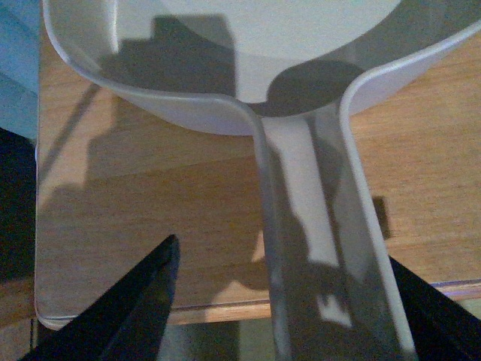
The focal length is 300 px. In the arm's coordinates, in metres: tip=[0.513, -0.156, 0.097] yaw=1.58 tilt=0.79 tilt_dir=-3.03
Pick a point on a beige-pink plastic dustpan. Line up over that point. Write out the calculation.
Beige-pink plastic dustpan: pixel (173, 101)
Where the gripper would land: (266, 247)
Offset right in the picture ≈ -0.032 m
Offset up in the picture ≈ 0.047 m
Picture right, in the arm's axes = (cos(yaw), sin(yaw)) = (cos(1.58), sin(1.58)) = (-0.009, 1.000)
Picture up, in the arm's axes = (-sin(yaw), cos(yaw)) = (-1.000, -0.009)
Move = offset right × picture right + offset up × picture up = -0.032 × (-0.009, 1.000) + 0.047 × (-1.000, -0.009) = (-0.047, -0.032) m
New position = tip + move = (0.513, -0.156) + (-0.047, -0.032) = (0.466, -0.188) m
Length of the move = √((-0.047)² + (-0.032)²) = 0.057 m
Lined up before the move (within 0.02 m)? 0.057 ≥ 0.02, so no
